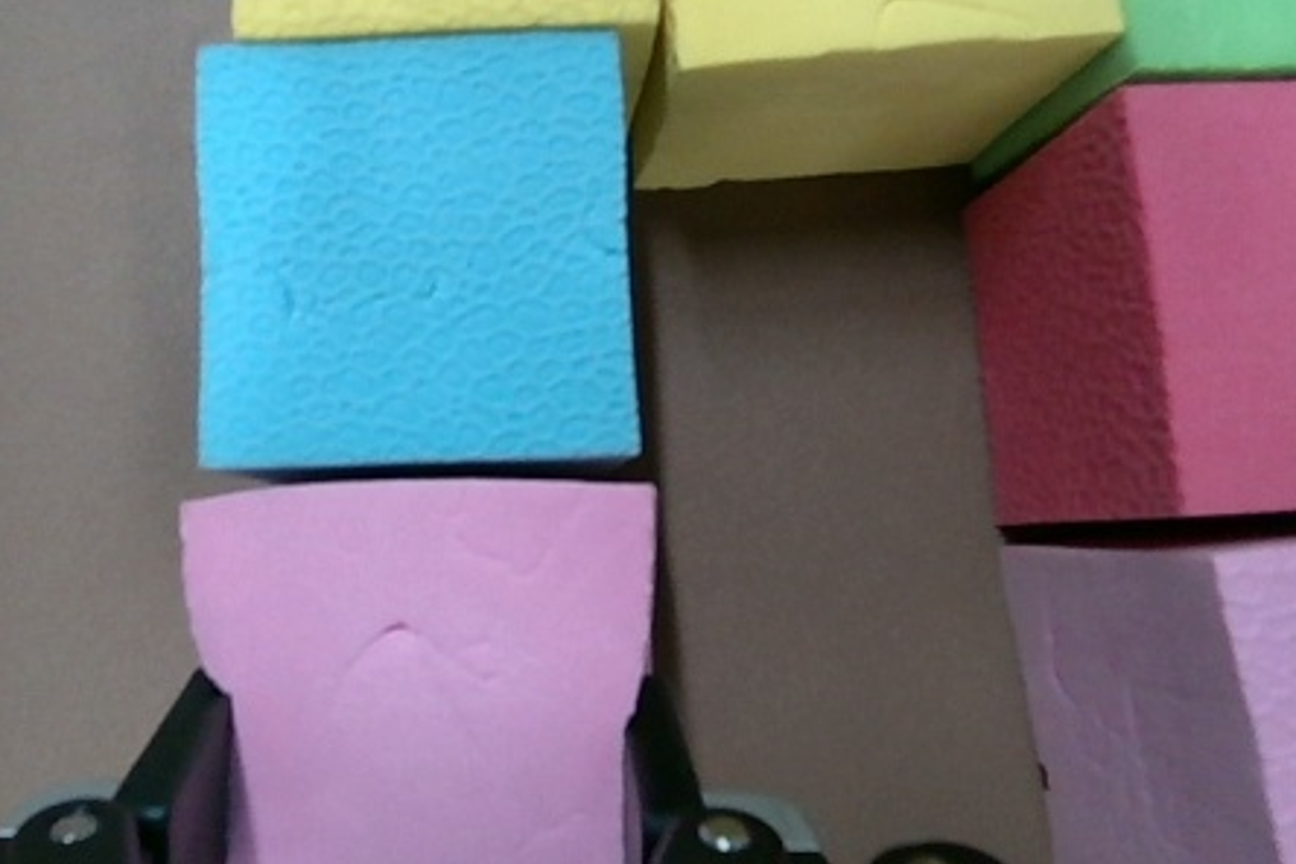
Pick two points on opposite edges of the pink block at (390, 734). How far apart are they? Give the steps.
Actual size ≈ 5.1 cm
Endpoints: (235, 733), (631, 738)
Size in the image = √((631 - 235)² + (738 - 733)²) = 396 px
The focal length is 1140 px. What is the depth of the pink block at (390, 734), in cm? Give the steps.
Depth = focal length · actual size / size in the image = 1140 · 5.1 / 396 = 14.7 cm
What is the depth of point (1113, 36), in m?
0.16
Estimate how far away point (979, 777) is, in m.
0.20
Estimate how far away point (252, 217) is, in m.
0.15
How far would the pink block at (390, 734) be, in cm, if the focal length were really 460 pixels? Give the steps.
Depth = focal length · actual size / size in the image = 460 · 5.1 / 396 = 5.9 cm
